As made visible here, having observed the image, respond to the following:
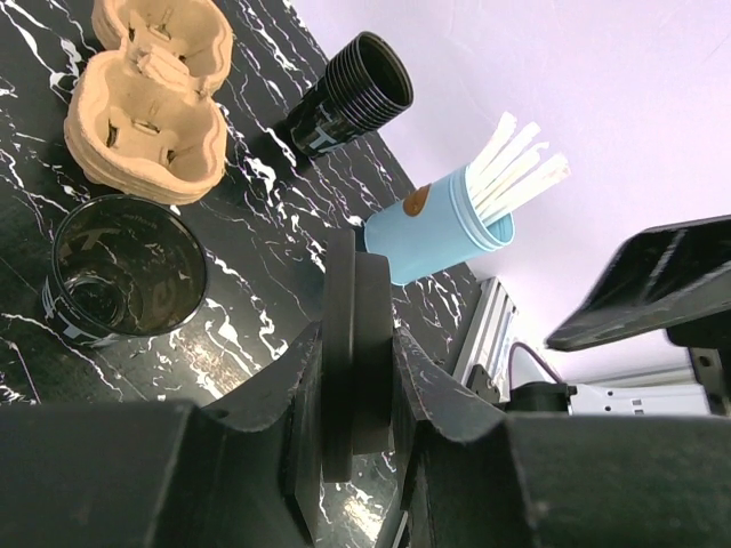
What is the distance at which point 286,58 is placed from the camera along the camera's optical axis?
581 mm

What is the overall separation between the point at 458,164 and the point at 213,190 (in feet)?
1.422

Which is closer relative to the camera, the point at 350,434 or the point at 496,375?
the point at 350,434

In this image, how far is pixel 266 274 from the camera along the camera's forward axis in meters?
0.447

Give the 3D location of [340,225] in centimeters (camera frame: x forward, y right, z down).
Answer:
(55.6, -3.3, -6.6)

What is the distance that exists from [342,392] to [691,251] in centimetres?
16.9

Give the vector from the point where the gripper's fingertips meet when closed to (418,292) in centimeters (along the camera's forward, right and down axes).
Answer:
(48.3, 7.5, 0.1)

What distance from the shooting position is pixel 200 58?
403 millimetres

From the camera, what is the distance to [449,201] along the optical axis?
1.624 ft

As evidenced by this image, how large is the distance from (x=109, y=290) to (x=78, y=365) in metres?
0.059

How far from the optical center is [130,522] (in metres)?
0.030

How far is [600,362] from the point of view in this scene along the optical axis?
86.1 centimetres

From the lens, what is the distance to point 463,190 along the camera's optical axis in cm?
48.5

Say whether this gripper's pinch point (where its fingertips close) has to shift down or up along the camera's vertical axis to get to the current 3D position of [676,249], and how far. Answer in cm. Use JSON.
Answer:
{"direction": "up", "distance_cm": 3.2}

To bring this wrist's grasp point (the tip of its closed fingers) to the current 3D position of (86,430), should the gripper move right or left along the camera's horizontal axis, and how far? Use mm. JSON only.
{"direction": "left", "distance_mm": 19}

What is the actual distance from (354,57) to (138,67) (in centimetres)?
20.3

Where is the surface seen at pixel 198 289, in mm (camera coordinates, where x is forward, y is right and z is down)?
(282, -107, 7)

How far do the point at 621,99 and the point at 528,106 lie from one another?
0.119 metres

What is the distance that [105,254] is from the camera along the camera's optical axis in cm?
33.4

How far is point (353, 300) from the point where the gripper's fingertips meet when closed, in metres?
0.025

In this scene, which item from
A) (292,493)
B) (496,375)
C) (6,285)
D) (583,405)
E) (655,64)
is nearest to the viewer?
(292,493)

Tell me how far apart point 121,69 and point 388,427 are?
1.123 feet

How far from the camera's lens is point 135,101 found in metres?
0.353

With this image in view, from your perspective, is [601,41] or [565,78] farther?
[565,78]

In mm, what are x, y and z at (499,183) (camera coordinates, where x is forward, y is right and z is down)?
(527, 157, -113)

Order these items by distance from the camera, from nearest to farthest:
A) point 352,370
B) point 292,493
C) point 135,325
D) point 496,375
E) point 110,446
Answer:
point 110,446 → point 292,493 → point 352,370 → point 135,325 → point 496,375
